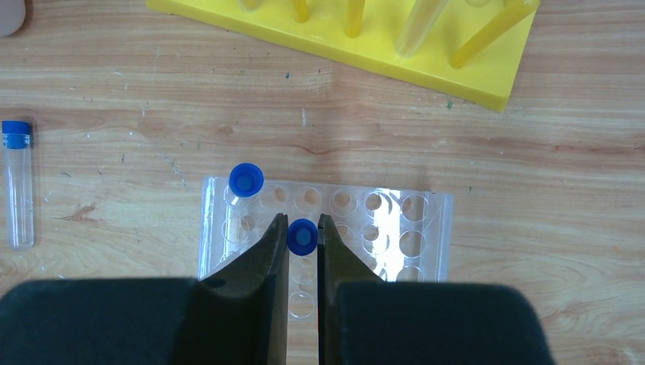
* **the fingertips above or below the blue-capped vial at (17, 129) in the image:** below
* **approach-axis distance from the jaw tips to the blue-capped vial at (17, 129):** 7.7 cm
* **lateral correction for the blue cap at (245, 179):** 2.6 cm to the left
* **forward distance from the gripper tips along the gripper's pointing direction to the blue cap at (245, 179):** 1.0 cm
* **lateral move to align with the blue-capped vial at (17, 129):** 18.8 cm to the left
